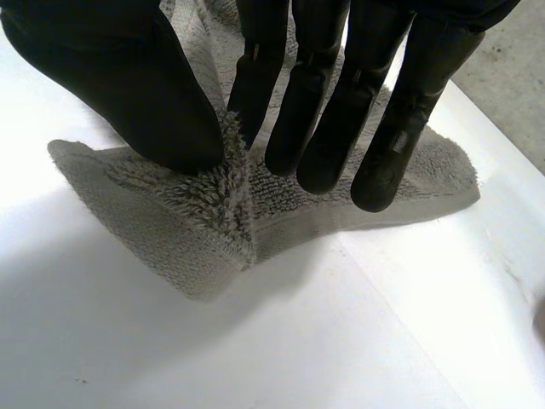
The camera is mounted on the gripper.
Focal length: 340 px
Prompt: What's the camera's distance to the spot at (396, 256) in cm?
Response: 21.6 centimeters or so.

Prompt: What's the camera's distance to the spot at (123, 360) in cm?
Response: 10.9 centimeters or so.

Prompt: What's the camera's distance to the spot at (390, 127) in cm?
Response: 11.2 centimeters or so.

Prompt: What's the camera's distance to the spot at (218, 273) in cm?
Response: 13.9 centimeters or so.

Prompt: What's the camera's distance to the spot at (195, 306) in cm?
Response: 13.1 centimeters or so.

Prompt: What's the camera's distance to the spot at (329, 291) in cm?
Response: 17.1 centimeters or so.

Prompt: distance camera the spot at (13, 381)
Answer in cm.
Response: 9.3 centimeters.

